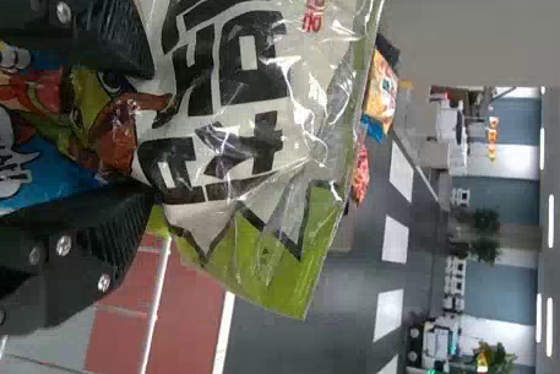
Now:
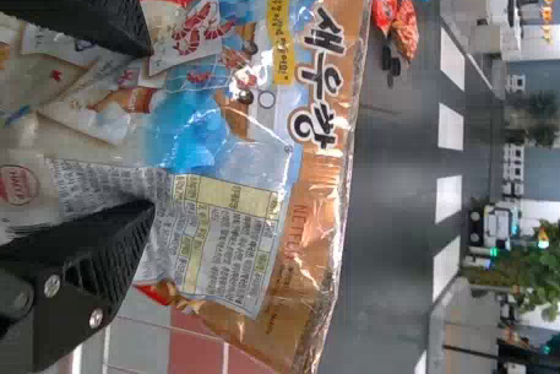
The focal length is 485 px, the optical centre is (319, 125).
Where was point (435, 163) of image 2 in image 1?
[378, 276]
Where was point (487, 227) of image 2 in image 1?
[425, 346]
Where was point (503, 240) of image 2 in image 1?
[441, 362]
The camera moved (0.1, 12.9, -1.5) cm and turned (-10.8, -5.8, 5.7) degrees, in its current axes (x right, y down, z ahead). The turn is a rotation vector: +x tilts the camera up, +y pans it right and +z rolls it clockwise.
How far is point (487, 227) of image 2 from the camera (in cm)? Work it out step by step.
In image 1: (425, 346)
Lens distortion: small
Without the rotation = (425, 346) rotated by (10.8, 5.8, -5.7) degrees = (486, 235)
Parallax in y = 235 - 227 = 8 px, too small to triangulate
Estimated depth ~ 792.1 cm
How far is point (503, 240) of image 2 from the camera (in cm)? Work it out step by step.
In image 1: (441, 362)
Lens distortion: small
Without the rotation = (441, 362) rotated by (10.8, 5.8, -5.7) degrees = (502, 248)
Parallax in y = 248 - 240 = 8 px, too small to triangulate
Estimated depth ~ 785.4 cm
